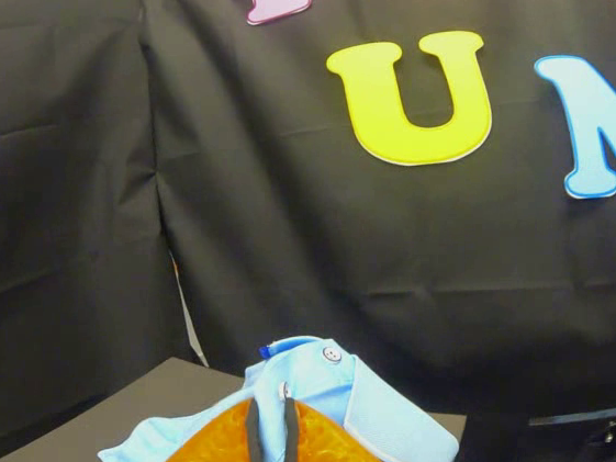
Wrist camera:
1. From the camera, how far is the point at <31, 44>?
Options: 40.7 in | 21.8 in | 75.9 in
21.8 in
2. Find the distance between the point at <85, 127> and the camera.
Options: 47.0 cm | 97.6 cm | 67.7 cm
67.7 cm
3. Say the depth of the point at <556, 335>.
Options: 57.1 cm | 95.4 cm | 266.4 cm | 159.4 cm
57.1 cm
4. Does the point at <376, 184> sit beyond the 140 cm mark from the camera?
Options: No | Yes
No
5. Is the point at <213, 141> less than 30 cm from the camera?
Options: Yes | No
No
